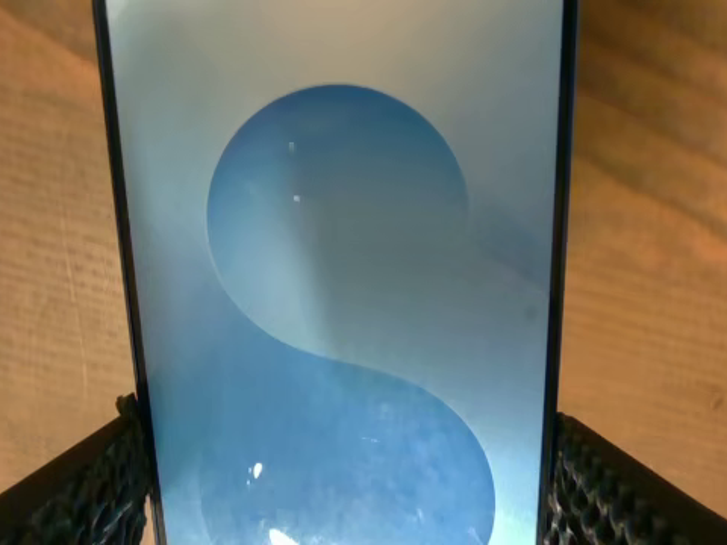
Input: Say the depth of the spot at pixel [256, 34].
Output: Looks like 7.2 cm.
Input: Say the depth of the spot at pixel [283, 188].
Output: Looks like 7.3 cm.
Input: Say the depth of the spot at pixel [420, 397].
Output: Looks like 8.2 cm.
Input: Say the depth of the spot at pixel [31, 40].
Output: Looks like 10.5 cm.
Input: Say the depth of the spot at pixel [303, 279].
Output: Looks like 7.6 cm.
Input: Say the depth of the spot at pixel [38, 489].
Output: Looks like 6.4 cm.
